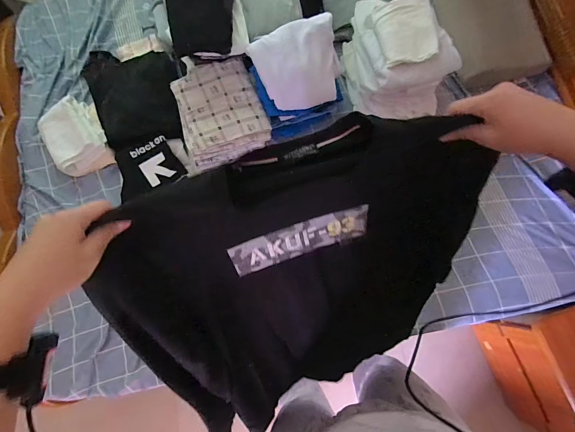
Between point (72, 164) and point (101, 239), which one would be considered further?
point (72, 164)

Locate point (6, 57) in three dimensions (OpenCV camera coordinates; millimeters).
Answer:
(-1074, -606, 1192)

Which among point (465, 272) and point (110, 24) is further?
point (110, 24)

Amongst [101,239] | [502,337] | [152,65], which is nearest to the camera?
[101,239]

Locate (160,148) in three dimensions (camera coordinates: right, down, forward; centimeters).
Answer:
(-42.7, -22.8, 105.6)

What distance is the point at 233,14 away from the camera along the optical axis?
3.258ft

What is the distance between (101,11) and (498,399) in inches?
90.88

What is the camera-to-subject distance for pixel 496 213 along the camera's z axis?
3.524 ft

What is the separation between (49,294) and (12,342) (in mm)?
49

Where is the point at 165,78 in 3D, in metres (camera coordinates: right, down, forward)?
(-0.435, -0.490, 1.117)

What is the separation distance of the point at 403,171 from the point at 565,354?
0.857 m

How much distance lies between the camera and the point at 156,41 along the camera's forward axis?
3.893 ft

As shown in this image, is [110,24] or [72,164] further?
[110,24]

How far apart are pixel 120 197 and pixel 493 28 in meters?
1.599

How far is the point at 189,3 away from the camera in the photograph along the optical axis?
91.4cm

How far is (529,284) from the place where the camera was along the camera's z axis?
1.044 m

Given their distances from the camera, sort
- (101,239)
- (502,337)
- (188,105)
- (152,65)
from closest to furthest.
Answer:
(101,239) < (188,105) < (152,65) < (502,337)

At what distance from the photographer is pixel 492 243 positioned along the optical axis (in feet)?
3.485

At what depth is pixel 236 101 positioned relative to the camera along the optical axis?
3.301 feet

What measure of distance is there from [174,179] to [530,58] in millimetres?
1401

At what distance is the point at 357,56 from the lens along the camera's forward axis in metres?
1.081

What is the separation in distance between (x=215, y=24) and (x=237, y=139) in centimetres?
35.0

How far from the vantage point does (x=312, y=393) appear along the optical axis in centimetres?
92.2
